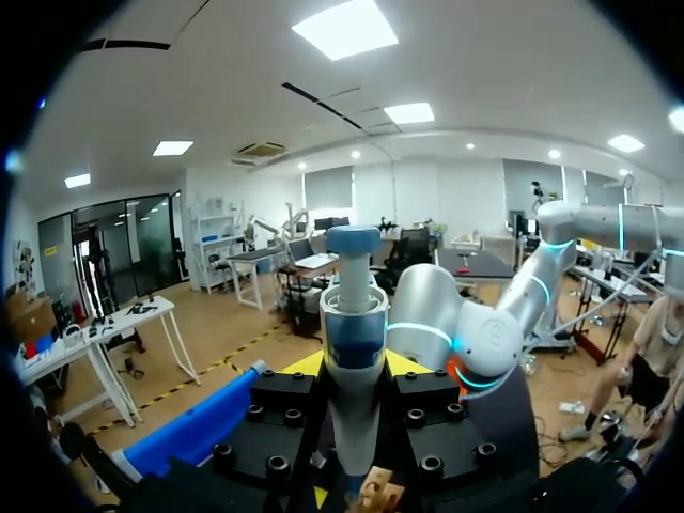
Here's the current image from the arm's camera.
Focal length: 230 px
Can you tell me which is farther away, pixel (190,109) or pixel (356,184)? Pixel (356,184) is the farther one.
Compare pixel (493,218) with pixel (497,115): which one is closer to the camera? Should be pixel (497,115).
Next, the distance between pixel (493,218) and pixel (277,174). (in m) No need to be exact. About 5.5m, straight-line.
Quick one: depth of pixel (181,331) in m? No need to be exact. I'd say 2.3m.
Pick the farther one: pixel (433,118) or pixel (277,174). Pixel (277,174) is farther.
